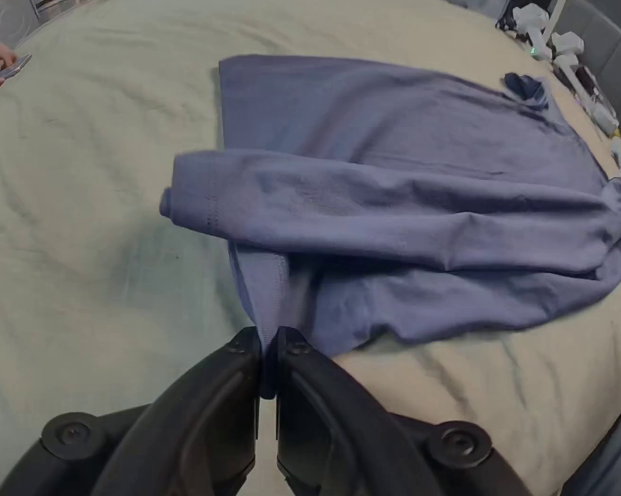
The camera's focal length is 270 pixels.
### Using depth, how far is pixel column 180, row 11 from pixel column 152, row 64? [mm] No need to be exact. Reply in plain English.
Straight-line distance, pixel column 180, row 11 to pixel column 152, row 64: 207 millimeters.

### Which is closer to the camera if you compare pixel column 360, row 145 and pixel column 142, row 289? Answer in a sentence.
Of pixel column 360, row 145 and pixel column 142, row 289, the one in front from the camera's view is pixel column 142, row 289.

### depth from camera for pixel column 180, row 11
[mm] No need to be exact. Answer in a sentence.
The estimated depth of pixel column 180, row 11 from the camera is 285 millimeters.

